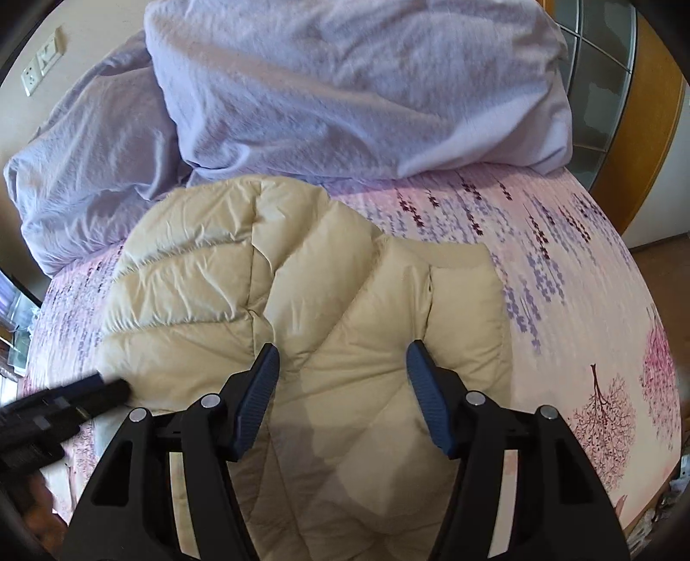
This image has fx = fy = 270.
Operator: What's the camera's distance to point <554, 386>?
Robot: 6.4 inches
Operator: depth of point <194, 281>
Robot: 4.8 inches
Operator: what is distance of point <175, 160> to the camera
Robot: 12.0 inches
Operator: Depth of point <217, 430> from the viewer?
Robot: 2.5 inches
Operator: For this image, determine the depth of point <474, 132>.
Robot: 10.2 inches
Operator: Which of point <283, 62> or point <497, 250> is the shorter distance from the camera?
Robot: point <283, 62>
